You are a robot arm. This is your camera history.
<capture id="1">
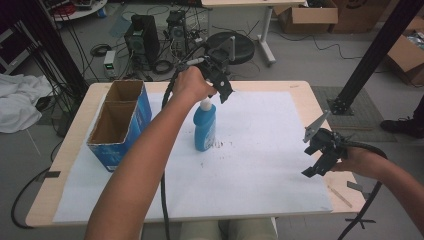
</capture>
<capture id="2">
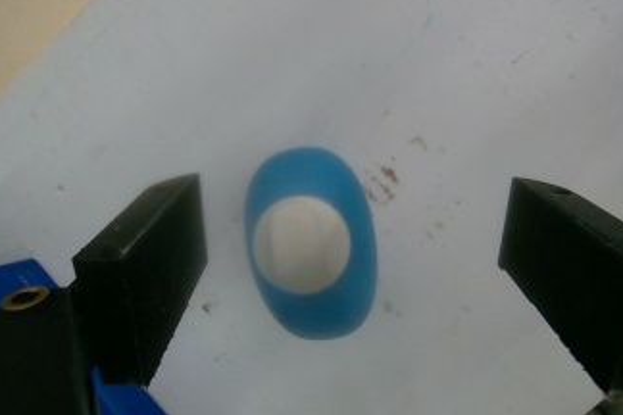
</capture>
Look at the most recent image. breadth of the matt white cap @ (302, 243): 1.2 in
